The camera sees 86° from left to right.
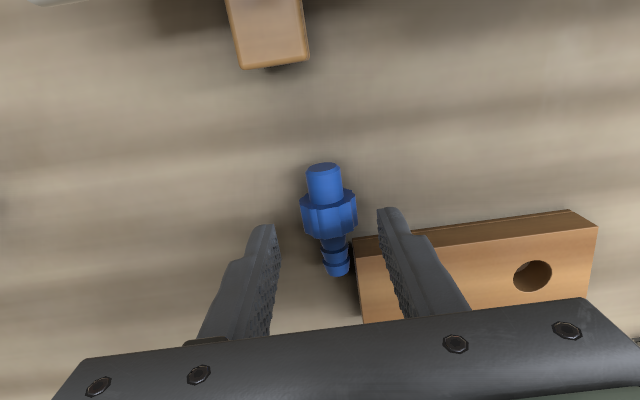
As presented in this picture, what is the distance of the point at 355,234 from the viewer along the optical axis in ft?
0.635

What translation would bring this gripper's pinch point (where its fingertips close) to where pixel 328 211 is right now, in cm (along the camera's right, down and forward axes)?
(0.0, -1.1, -0.4)

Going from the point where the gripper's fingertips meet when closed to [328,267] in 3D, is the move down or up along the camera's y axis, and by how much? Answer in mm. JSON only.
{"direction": "down", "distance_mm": 19}

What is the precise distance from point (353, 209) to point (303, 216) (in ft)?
0.081

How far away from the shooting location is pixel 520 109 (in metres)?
0.168

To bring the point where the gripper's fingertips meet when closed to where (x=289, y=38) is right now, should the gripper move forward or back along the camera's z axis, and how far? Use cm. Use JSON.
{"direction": "back", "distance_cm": 4.9}

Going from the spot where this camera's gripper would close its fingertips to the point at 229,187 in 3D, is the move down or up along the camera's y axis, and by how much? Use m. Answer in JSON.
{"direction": "up", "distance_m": 0.023}

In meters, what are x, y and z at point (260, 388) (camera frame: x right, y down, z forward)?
(-0.011, 0.035, 0.063)

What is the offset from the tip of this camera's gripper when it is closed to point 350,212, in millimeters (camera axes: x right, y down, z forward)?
(11, -10, 0)

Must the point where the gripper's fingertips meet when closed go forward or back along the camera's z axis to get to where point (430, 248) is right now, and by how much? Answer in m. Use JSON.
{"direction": "back", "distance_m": 0.043}

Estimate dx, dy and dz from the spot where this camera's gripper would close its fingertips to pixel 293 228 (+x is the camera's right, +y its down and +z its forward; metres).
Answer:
(-0.018, 0.000, 0.029)

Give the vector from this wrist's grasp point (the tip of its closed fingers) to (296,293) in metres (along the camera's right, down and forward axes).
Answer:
(-0.018, 0.040, 0.046)

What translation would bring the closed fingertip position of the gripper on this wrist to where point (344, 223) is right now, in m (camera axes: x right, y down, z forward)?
(0.008, -0.005, 0.000)

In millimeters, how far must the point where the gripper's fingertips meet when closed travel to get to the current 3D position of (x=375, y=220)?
39

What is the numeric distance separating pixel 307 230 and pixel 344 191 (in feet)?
0.089

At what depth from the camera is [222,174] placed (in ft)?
0.590

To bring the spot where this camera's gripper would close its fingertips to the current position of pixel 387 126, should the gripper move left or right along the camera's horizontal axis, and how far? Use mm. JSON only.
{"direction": "right", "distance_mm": 30}

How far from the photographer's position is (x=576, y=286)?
0.181 metres

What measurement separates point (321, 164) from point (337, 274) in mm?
58

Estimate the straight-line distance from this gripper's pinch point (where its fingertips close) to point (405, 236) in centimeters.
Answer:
4.4
